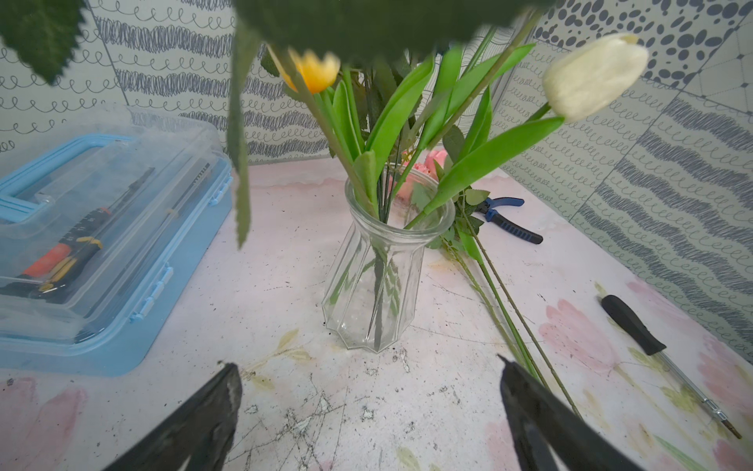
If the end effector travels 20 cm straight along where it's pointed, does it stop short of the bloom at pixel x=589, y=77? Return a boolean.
false
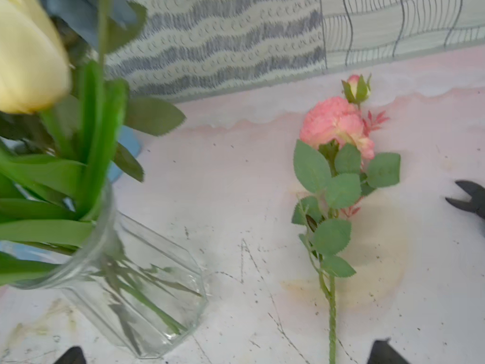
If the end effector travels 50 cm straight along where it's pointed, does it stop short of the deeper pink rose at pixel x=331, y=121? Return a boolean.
false
